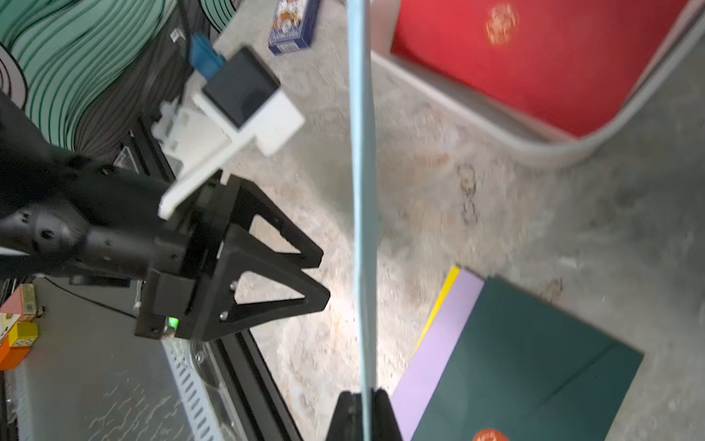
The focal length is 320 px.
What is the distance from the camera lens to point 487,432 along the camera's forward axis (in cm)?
24.6

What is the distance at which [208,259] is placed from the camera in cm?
17.8

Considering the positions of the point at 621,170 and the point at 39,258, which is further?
the point at 621,170

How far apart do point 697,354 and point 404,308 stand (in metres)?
0.197

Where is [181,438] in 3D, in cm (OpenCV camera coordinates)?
(-21.2, 25.1, 39.8)

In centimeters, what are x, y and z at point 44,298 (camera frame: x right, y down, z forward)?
(-60.7, 14.4, 64.2)

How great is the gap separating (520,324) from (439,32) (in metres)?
0.250

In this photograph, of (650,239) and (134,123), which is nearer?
(650,239)

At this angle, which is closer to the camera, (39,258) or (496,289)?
(39,258)

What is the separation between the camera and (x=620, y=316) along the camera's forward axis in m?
0.221

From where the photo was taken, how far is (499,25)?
0.259m

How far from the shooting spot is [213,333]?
194mm

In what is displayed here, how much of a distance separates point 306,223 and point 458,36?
0.227 m

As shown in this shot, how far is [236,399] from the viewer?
36.8 centimetres

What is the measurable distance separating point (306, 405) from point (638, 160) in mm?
346

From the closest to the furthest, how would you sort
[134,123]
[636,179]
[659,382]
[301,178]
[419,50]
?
[659,382] < [636,179] < [419,50] < [301,178] < [134,123]

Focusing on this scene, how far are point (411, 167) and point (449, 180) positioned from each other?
3.9 cm

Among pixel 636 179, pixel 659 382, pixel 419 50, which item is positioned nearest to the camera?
pixel 659 382

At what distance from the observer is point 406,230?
307 mm

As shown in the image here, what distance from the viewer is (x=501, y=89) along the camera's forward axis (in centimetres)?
27.8

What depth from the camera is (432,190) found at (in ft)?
0.989

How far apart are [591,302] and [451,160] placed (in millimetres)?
151

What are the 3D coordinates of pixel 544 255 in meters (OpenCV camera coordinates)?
(0.151, 0.025, 0.249)
